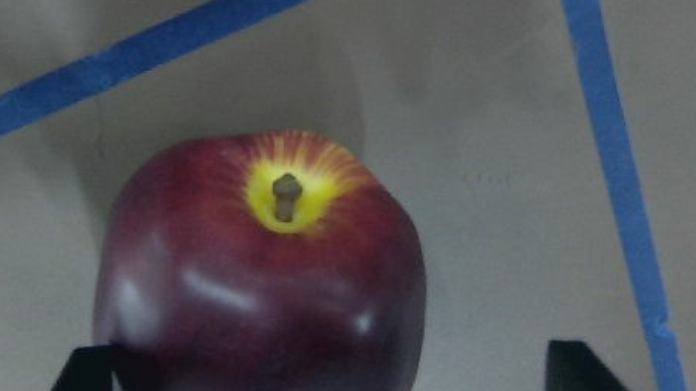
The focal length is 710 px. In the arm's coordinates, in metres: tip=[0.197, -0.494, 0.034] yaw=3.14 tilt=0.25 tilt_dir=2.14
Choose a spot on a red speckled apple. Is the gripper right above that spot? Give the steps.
Red speckled apple: pixel (259, 299)
Spot straight below the gripper: (324, 358)
Gap right in the picture ≈ -0.016 m
Gap up in the picture ≈ 0.027 m
Picture right, in the arm's axes = (cos(yaw), sin(yaw)) = (cos(3.14), sin(3.14)) = (-1.000, 0.002)
Picture up, in the arm's axes = (-sin(yaw), cos(yaw)) = (-0.002, -1.000)
Move = gap right · picture right + gap up · picture up = -0.016 · (-1.000, 0.002) + 0.027 · (-0.002, -1.000) = (0.016, -0.027) m
Target = tip + move = (0.197, -0.494) + (0.016, -0.027) = (0.213, -0.521) m
Length of the move = √(0.016² + (-0.027)²) = 0.031 m
Lined up (within 0.02 m)? 0.031 ≥ 0.02, so no
